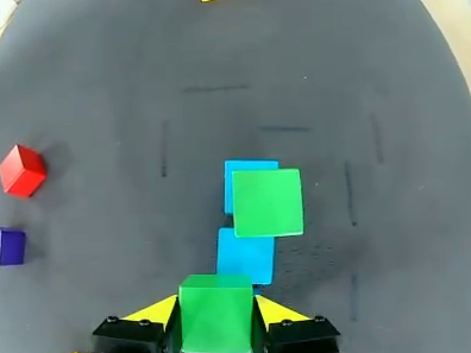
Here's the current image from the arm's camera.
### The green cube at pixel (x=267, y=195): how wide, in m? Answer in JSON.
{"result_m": 0.029}

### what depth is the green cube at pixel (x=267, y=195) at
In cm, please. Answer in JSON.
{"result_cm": 10.5}

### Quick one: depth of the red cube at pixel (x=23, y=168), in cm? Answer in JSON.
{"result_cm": 14.6}

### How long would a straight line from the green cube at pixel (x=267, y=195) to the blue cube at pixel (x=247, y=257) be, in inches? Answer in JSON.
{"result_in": 1.6}

